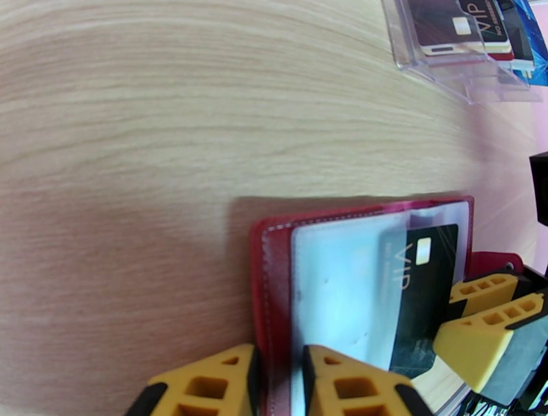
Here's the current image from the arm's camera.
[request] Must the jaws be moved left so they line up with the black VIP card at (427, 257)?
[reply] no
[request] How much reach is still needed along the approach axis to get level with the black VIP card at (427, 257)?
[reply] approx. 34 mm
